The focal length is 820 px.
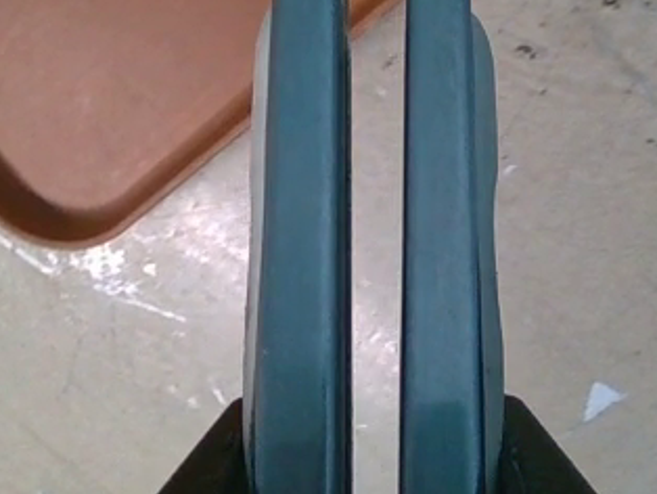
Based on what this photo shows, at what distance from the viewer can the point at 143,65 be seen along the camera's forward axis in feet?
0.793

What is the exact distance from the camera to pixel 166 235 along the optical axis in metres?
0.265

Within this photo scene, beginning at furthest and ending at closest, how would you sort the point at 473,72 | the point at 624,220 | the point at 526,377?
the point at 526,377 > the point at 624,220 > the point at 473,72

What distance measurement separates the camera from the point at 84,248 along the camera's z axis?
0.256 metres

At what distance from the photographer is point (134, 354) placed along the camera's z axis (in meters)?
0.285

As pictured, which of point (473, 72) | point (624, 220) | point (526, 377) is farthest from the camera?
point (526, 377)

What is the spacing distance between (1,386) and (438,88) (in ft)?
0.870

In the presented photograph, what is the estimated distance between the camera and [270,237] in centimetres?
7.8

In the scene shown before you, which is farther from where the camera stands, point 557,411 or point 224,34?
point 557,411

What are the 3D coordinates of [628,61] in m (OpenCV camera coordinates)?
(0.080, -0.049, 0.211)

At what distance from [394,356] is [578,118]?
0.093m

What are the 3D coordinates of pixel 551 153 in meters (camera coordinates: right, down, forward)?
(0.062, -0.026, 0.225)

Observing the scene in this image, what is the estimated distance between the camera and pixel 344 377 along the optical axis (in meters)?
0.076

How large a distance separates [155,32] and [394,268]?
0.326 ft

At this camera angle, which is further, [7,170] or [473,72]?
[7,170]

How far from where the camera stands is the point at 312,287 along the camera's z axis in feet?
0.250

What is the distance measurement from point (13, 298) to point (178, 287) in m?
0.063

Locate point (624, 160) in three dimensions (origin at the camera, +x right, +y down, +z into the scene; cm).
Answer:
(8.1, -2.4, 22.0)

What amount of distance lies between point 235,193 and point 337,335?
0.593 ft

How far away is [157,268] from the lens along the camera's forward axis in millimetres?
270

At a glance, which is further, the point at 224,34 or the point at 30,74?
the point at 30,74

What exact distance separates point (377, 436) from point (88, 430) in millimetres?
105

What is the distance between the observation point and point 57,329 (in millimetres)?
289
